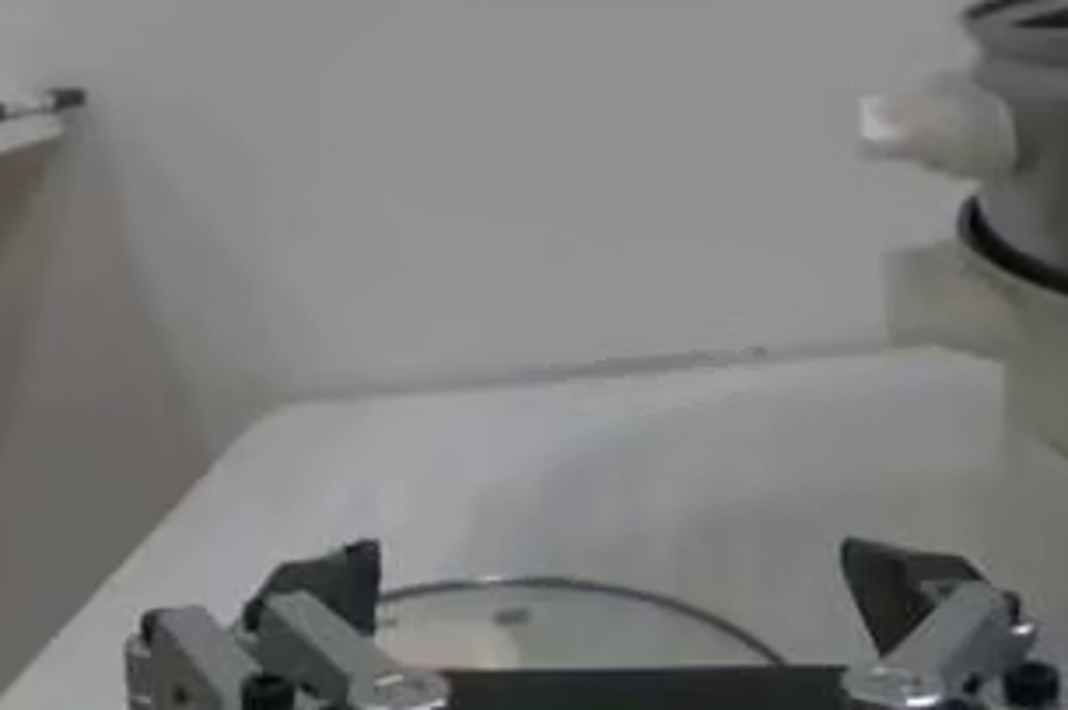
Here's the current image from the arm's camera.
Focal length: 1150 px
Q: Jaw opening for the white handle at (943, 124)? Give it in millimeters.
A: Around 45 millimeters.
